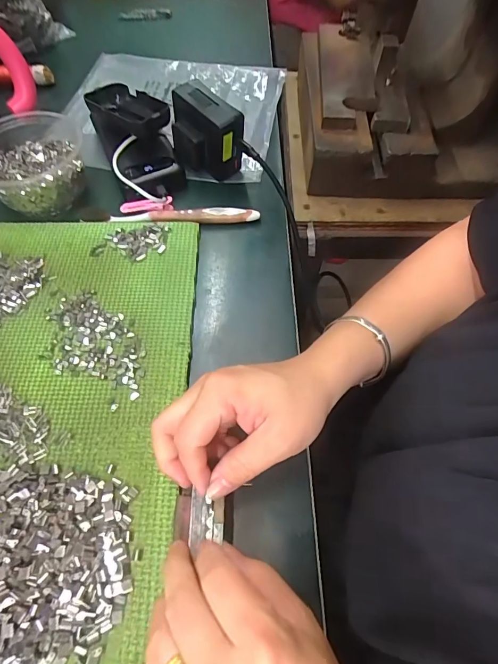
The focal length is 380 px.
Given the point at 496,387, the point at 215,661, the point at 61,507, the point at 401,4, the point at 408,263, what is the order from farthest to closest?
the point at 401,4 → the point at 408,263 → the point at 61,507 → the point at 496,387 → the point at 215,661

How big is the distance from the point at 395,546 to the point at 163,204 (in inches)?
14.30

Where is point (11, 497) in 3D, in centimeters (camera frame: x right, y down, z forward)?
(-15.6, 10.9, 24.9)

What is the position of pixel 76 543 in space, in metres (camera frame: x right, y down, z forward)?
(-0.108, 0.132, 0.236)

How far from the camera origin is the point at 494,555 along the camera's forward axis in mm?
144

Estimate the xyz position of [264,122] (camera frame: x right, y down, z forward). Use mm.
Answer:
(20, -271, 489)

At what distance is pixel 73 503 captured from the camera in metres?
0.247

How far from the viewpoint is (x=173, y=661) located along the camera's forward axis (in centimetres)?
16.9

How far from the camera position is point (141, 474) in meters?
0.266

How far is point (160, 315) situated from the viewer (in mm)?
333

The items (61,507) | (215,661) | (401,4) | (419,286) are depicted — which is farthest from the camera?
(401,4)

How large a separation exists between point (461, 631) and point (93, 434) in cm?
24.2

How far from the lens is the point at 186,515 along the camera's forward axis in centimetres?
25.5

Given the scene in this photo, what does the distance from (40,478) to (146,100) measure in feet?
1.334

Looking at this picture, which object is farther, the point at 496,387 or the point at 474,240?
the point at 474,240

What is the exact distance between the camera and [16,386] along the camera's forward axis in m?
0.299

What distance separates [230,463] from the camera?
0.227 m

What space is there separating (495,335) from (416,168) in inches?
10.26

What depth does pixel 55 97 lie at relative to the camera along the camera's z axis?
1.857 ft

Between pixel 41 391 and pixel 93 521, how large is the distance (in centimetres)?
11.3

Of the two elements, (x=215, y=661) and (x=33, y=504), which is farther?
(x=33, y=504)

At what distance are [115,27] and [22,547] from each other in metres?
0.862

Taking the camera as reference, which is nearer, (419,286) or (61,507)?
(61,507)
